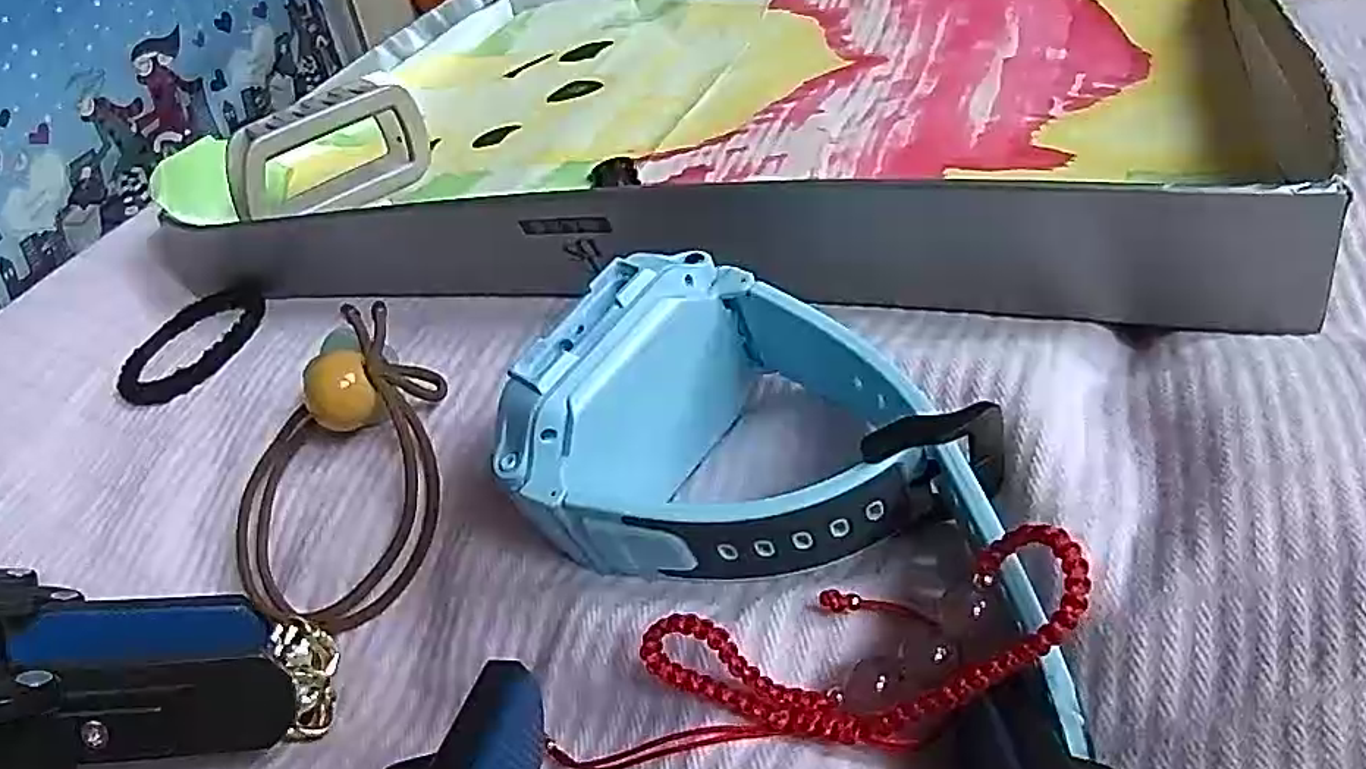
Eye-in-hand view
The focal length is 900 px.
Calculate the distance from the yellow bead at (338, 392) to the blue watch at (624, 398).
7.6 cm
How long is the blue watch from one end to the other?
7.9 cm
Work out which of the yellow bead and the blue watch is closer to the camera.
the blue watch
